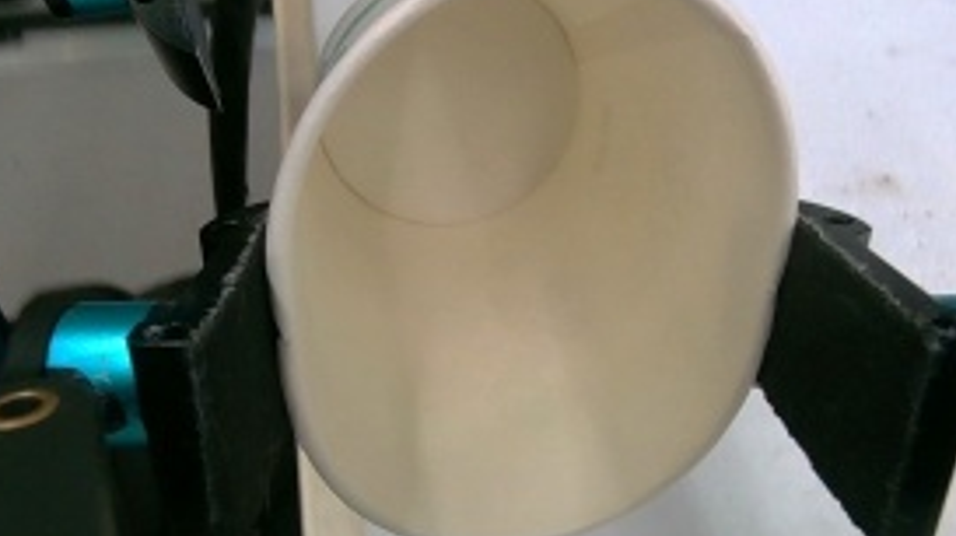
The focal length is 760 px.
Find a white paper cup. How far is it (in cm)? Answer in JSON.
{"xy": [534, 204], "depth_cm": 14.3}
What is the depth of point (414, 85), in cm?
12.8
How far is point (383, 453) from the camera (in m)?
0.100
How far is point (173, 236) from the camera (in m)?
1.087
